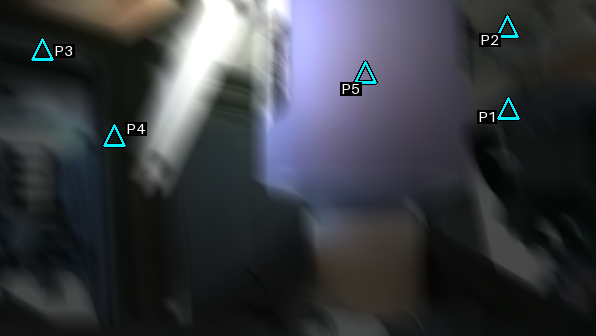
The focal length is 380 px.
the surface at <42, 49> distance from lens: 25 cm
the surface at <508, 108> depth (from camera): 220 cm
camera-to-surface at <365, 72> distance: 7 cm
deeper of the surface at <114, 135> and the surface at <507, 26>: The surface at <507, 26>
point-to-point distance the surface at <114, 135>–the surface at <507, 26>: 235 cm
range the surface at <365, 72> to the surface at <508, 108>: 250 cm
